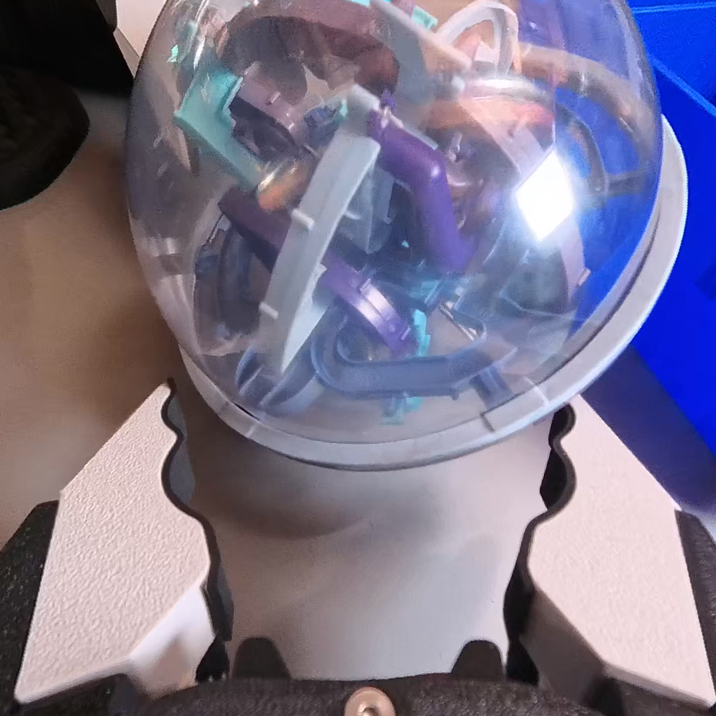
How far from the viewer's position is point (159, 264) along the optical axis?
115 mm

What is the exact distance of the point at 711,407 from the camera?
0.19 m

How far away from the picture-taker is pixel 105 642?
0.186ft

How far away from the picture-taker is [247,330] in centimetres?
10.3

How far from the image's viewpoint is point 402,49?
0.309ft

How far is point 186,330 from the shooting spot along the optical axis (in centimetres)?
11.3

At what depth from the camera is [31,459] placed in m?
0.18

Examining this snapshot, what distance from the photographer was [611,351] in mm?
101

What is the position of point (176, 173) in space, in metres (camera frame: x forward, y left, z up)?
(0.109, 0.042, 0.041)

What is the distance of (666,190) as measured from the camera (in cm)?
11.2

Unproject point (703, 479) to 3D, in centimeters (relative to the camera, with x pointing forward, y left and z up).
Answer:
(19.0, -16.2, -5.9)

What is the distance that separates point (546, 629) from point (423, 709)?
1.11 inches

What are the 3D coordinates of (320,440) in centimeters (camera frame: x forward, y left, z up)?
(11.1, 1.0, -2.3)
